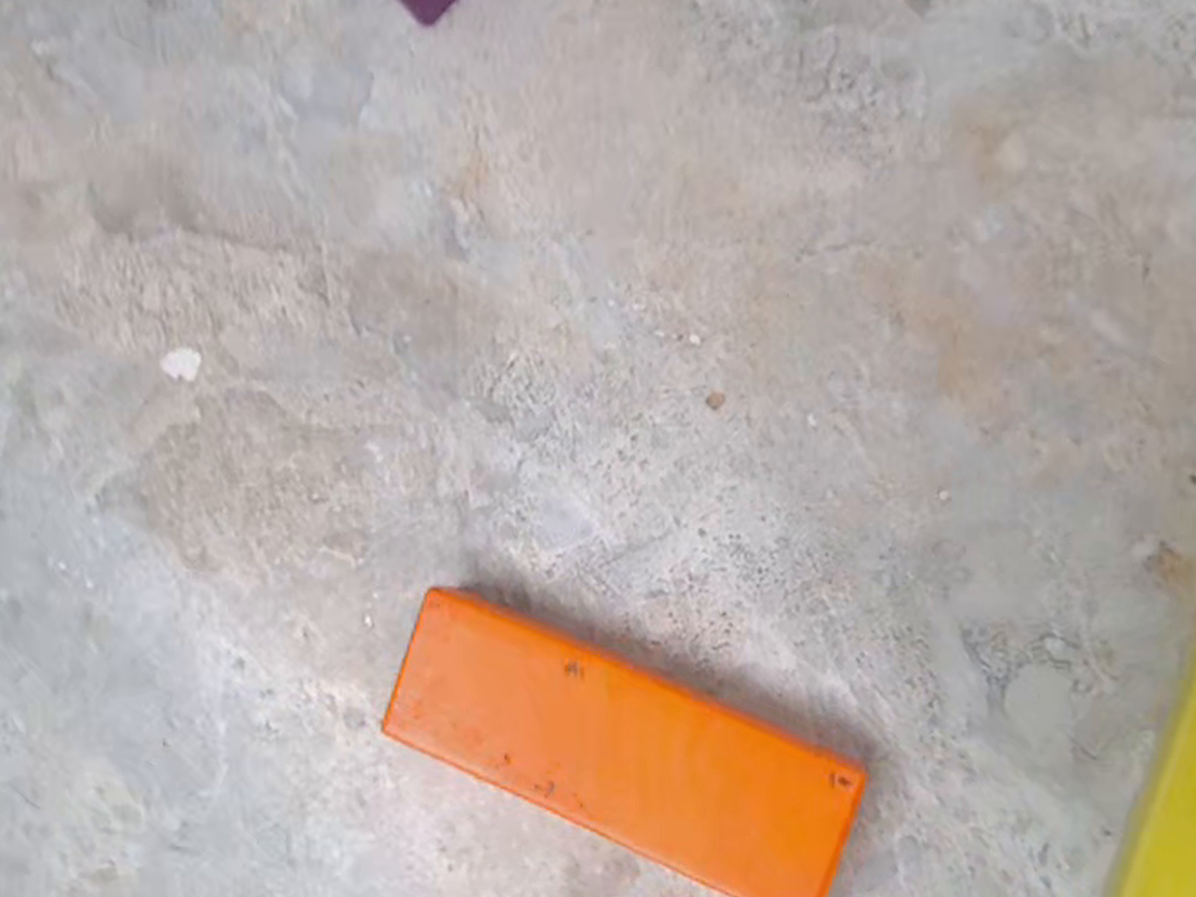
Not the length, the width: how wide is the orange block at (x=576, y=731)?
30 mm.

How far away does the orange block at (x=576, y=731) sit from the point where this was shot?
230 mm.

